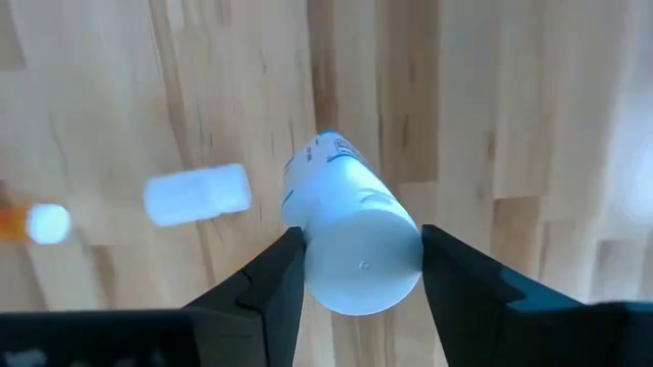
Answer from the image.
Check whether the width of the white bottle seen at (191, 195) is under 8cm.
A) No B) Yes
B
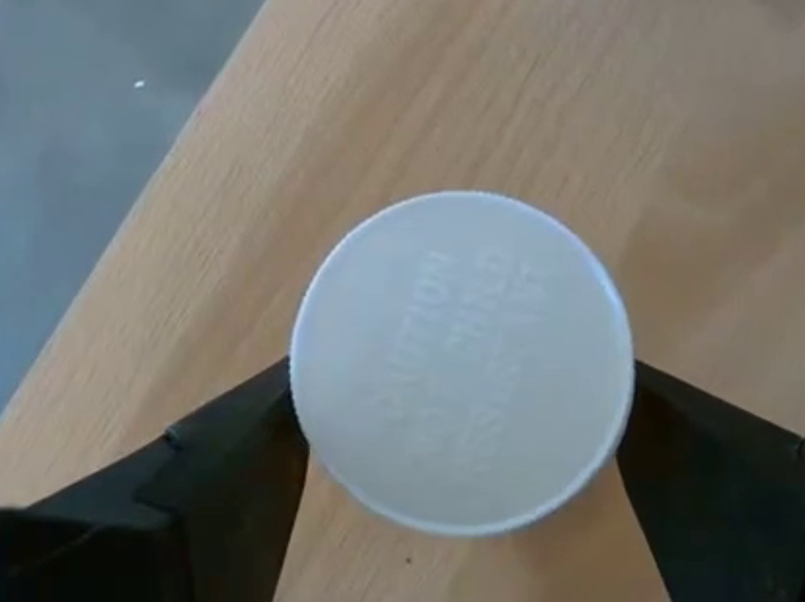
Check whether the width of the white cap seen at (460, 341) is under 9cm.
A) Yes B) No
A
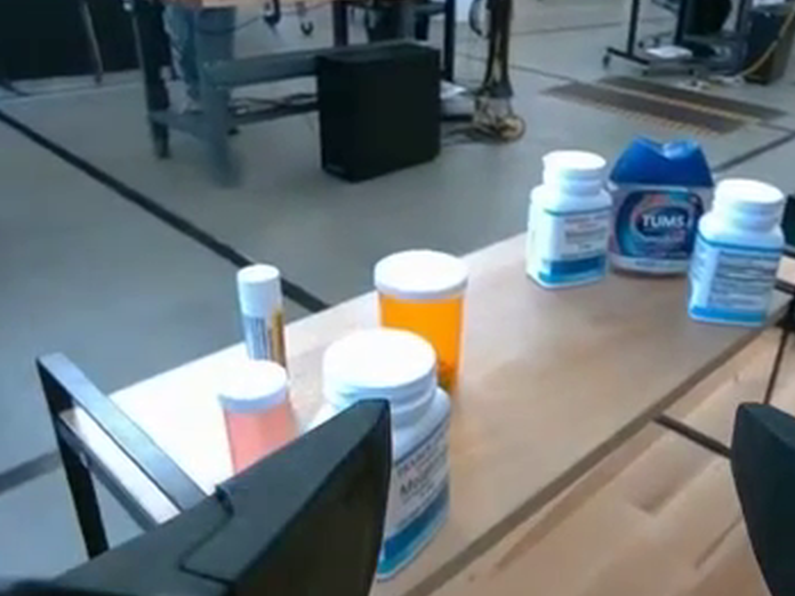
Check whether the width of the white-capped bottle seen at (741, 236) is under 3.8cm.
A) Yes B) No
B
